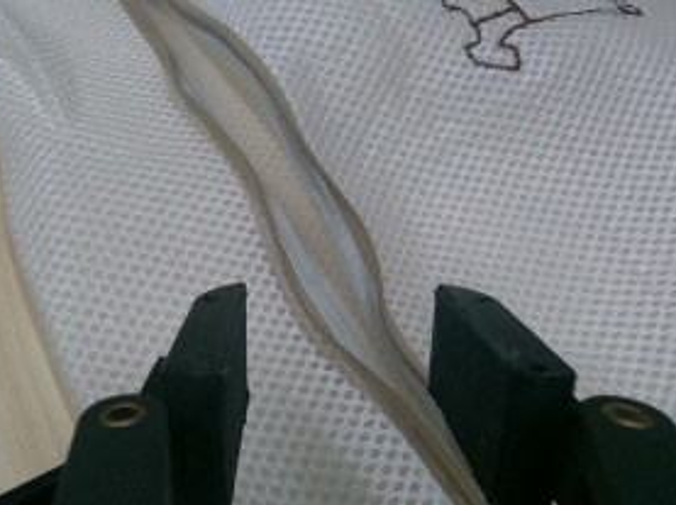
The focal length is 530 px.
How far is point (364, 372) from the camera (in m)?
0.15
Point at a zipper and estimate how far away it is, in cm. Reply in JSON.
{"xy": [228, 89], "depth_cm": 19.4}
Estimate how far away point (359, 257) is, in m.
0.17
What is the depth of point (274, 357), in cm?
15.3
